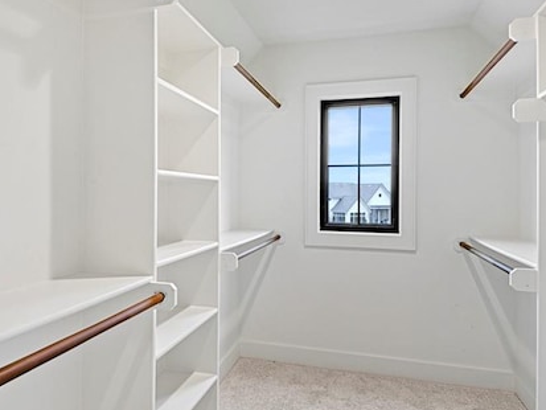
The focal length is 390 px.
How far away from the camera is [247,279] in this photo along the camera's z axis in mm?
2888

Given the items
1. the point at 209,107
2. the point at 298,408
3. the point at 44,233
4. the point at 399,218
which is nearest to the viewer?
the point at 44,233

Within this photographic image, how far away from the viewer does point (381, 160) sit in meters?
2.78

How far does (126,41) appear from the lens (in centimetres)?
128

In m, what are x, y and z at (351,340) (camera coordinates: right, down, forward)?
(0.54, 0.94, 2.76)

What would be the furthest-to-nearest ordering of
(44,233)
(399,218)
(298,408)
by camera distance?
(399,218)
(298,408)
(44,233)

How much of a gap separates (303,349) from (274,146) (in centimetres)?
148

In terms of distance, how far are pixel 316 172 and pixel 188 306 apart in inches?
54.8

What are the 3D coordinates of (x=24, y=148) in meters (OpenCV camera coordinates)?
(-0.73, -0.17, 1.13)

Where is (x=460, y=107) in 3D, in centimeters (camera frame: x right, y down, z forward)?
(121, -63, 255)

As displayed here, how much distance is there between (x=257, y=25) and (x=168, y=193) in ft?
4.35

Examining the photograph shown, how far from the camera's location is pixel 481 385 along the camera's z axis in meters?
2.54

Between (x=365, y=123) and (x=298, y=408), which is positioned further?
(x=365, y=123)

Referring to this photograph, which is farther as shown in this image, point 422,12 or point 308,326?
point 308,326

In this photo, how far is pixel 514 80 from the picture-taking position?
224cm

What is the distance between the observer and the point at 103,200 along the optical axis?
1.32 m

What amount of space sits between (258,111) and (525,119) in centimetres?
183

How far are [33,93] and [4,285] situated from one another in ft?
1.85

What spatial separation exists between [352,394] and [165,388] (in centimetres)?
124

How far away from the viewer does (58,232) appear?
1.25m

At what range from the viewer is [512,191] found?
2.49 metres

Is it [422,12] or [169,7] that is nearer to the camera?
[169,7]

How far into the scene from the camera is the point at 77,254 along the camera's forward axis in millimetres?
1332
